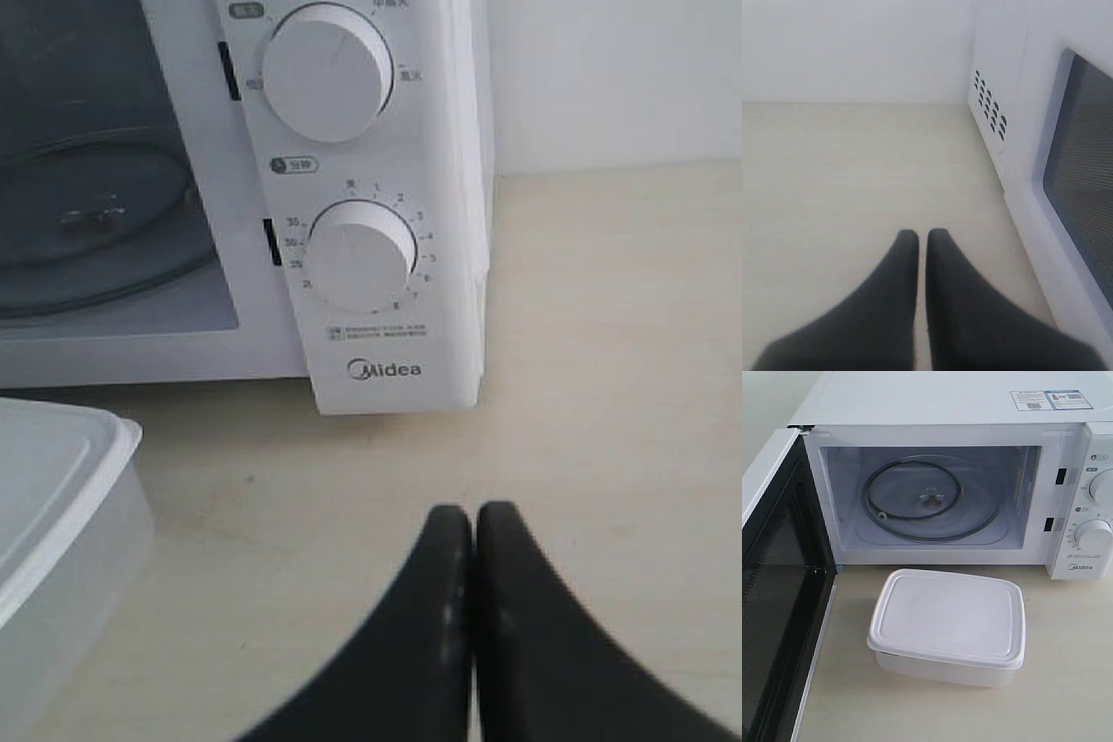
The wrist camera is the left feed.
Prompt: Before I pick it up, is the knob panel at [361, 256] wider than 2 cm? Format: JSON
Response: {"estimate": true}

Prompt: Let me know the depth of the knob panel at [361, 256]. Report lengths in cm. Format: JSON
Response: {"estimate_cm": 32.0}

